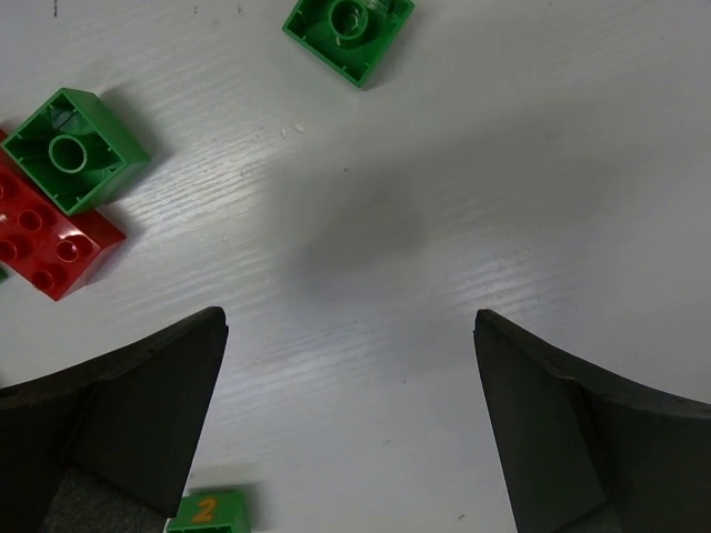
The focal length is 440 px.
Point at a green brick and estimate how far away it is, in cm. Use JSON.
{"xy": [72, 147], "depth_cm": 15.7}
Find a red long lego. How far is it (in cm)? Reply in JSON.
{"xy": [56, 250], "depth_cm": 16.1}
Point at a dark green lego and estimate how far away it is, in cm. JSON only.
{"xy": [211, 511], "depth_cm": 20.4}
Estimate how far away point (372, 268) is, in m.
0.189
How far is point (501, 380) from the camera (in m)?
0.121
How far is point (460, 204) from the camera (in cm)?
18.2
